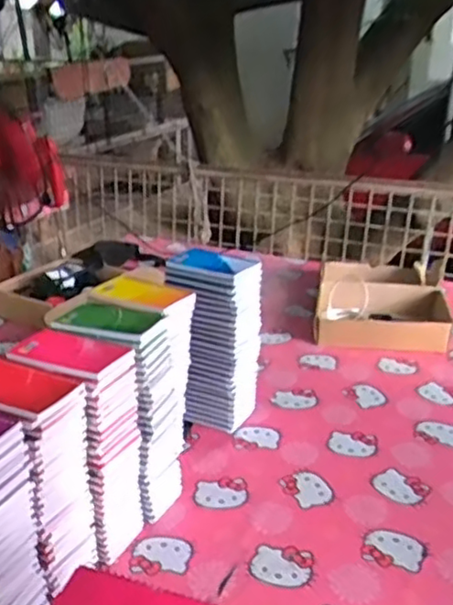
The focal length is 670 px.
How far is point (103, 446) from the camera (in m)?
0.809
